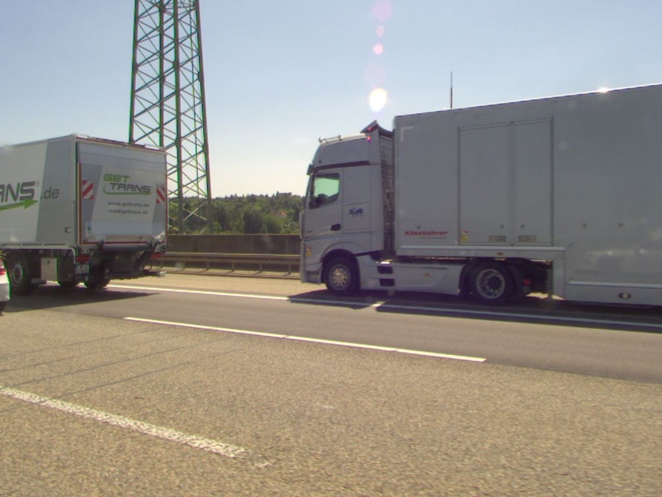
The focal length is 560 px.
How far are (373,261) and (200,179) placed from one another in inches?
2081

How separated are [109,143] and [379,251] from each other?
6898mm

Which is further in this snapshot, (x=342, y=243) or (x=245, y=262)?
(x=245, y=262)

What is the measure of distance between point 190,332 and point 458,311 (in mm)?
5146

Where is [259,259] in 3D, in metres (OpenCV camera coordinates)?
(-2.51, 0.38, 19.98)

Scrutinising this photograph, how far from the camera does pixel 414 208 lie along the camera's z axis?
12421mm

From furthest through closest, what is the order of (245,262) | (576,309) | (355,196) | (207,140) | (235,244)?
1. (207,140)
2. (235,244)
3. (245,262)
4. (355,196)
5. (576,309)

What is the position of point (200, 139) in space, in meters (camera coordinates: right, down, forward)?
(-14.05, -11.27, 60.84)

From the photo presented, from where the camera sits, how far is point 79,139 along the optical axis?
42.4 ft

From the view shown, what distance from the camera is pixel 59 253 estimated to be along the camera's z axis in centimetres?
1440

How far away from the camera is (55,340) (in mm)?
8150

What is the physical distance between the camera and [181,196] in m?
57.0

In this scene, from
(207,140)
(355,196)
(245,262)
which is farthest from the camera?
(207,140)

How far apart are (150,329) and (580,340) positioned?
6.52 metres

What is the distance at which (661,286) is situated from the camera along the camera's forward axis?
32.1ft

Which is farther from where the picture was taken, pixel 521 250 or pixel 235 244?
pixel 235 244

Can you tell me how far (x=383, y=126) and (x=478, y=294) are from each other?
14.1 feet

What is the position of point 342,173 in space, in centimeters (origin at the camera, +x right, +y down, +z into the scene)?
(28, -174, 1356)

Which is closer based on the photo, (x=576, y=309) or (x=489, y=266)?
(x=576, y=309)

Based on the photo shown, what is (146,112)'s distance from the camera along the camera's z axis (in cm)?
6040

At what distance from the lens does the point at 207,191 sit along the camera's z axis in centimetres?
6268

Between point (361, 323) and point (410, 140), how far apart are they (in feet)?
15.7

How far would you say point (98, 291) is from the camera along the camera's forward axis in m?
15.1
